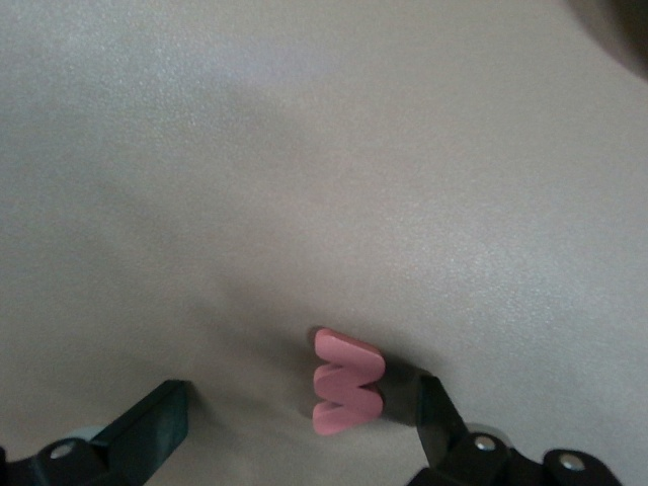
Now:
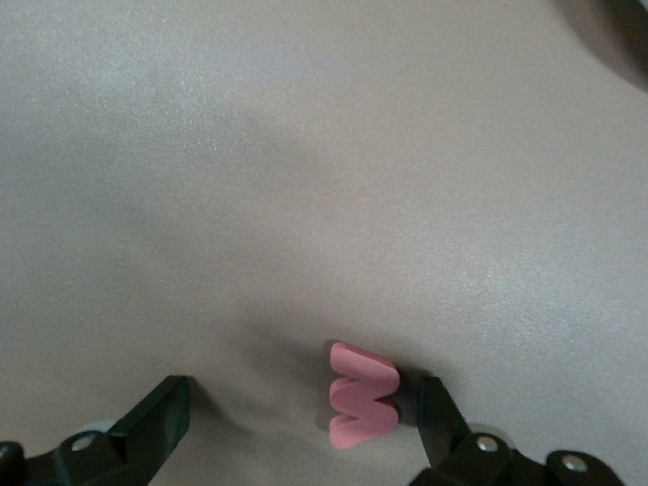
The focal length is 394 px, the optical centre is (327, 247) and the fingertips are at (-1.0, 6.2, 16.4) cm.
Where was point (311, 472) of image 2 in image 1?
[294, 459]
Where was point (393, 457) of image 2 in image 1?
[376, 441]
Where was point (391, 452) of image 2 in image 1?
[374, 437]
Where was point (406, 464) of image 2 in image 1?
[389, 448]
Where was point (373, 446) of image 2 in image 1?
[356, 432]
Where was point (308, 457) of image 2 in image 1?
[291, 444]
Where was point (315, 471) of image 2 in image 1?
[298, 457]
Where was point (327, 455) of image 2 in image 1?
[310, 442]
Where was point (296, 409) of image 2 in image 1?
[278, 396]
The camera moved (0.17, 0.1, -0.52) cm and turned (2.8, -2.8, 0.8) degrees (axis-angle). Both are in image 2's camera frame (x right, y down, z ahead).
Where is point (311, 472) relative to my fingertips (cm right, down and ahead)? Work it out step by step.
Same point in image 1: (294, 459)
Lens distortion: small
Without the rotation = (294, 459) rotated by (-2.8, 2.8, -0.8) degrees = (316, 484)
Disparity in y = 484 - 472 = 12 px
Pixels from centre = 484 - 247 = 237 px
Depth = (focal length * move down - pixels from centre * move ahead) / disparity = (394 * 0.1 - 237 * (-0.52)) / 12 = (39.4 - (-123.24)) / 12 = 162.64 / 12 = 13.6 cm
Right of the camera = (x - centre x) * depth / focal length = (311 - 327) * 13.6 / 394 = -0.6 cm
Down from the camera = (y - centre y) * depth / focal length = (472 - 247) * 13.6 / 394 = 7.8 cm
Offset = (right, down, depth) - fingertips = (-0.6, 7.8, 13.6) - (-1.0, 6.2, 16.4) = (0.4, 1.6, -2.8) cm
Between the fingers? maybe
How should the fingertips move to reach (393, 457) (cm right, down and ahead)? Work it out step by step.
Same point in image 1: (376, 441)
Lens distortion: small
Without the rotation = (376, 441) rotated by (-2.8, 2.8, -0.8) degrees = (400, 466)
Disparity in y = 466 - 457 = 9 px, too small to triangulate
Estimated depth ≈ 14.5 cm
Right of the camera = (x - centre x) * depth / focal length = (393 - 327) * 14.5 / 394 = 2.4 cm
Down from the camera = (y - centre y) * depth / focal length = (457 - 247) * 14.5 / 394 = 7.7 cm
Offset = (right, down, depth) - fingertips = (2.4, 7.7, 14.5) - (-1.0, 6.2, 16.4) = (3.4, 1.5, -1.9) cm
Between the fingers? maybe
